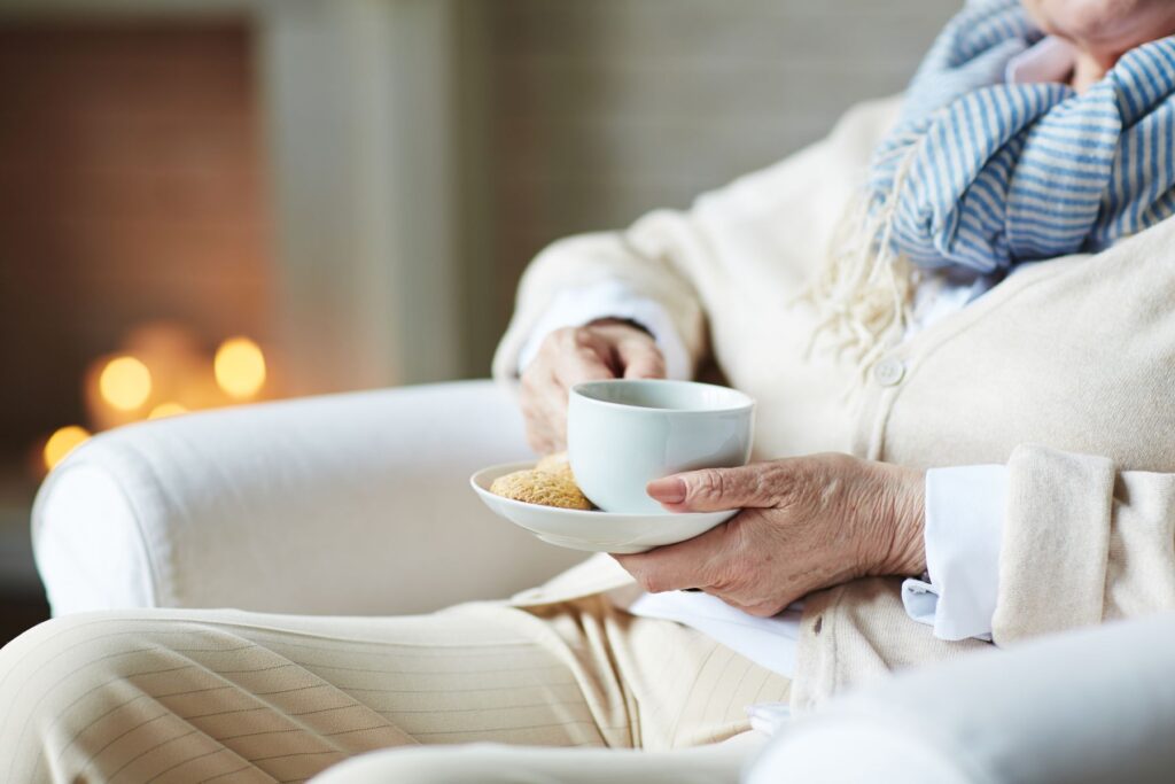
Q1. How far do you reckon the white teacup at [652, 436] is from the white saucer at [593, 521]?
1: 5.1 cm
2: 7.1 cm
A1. 1

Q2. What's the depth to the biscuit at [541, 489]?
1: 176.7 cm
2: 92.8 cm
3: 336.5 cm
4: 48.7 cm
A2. 2

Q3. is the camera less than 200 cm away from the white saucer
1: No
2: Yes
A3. 2

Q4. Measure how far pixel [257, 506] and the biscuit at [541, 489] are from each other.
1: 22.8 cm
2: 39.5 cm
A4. 1

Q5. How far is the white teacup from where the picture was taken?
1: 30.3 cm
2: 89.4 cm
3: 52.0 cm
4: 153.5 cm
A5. 2

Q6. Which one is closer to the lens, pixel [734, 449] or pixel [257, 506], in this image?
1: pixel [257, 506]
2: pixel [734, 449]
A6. 2

